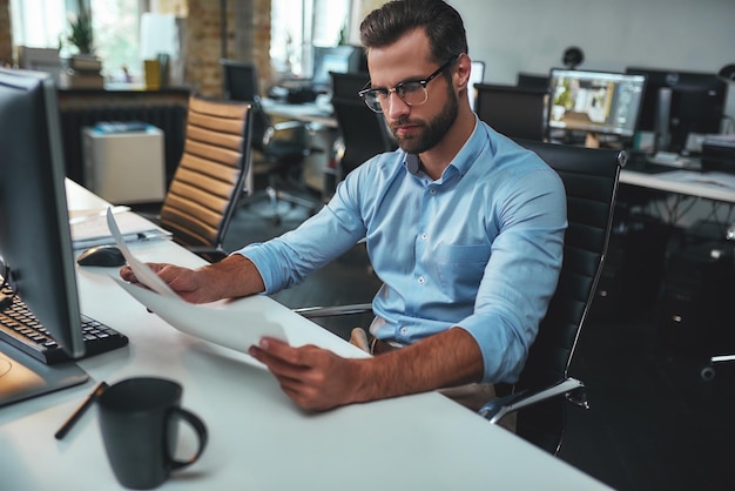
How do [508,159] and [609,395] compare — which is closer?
[508,159]

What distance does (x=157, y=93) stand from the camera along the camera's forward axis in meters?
4.62

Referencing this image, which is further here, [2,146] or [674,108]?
[674,108]

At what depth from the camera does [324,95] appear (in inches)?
213

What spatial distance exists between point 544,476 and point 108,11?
6.05m

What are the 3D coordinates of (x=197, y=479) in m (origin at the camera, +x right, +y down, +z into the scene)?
(-0.19, 0.27, 0.73)

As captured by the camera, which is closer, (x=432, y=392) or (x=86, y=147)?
(x=432, y=392)

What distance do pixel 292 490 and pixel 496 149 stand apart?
0.84 meters

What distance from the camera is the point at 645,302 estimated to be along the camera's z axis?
344 cm

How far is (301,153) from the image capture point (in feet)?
15.9

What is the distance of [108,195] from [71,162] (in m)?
0.36

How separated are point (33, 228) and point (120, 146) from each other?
12.1 ft

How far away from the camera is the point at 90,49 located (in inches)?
209

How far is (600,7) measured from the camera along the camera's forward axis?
5.44m

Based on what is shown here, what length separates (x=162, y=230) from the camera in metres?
1.67

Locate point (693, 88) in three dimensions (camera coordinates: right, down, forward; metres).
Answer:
(1.81, -0.87, 3.57)

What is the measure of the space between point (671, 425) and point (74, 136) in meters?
3.91

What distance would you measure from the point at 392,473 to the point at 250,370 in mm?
320

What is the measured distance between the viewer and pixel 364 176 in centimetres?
148

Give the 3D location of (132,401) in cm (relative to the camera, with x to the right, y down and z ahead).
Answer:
(-25, 16, 67)

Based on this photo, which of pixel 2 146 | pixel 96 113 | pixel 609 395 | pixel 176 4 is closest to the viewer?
pixel 2 146

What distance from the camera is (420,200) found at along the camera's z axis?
4.48 ft

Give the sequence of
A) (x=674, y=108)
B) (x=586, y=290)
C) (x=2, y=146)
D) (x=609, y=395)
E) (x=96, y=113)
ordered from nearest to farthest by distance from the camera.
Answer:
(x=2, y=146) < (x=586, y=290) < (x=609, y=395) < (x=674, y=108) < (x=96, y=113)
